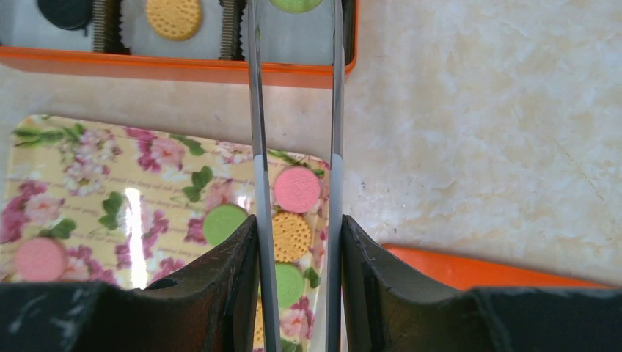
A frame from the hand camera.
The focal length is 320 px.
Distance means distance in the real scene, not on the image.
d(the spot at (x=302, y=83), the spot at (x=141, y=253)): 22.4 cm
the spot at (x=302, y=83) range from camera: 29.9 cm
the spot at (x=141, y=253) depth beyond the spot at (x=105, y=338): 26.8 cm
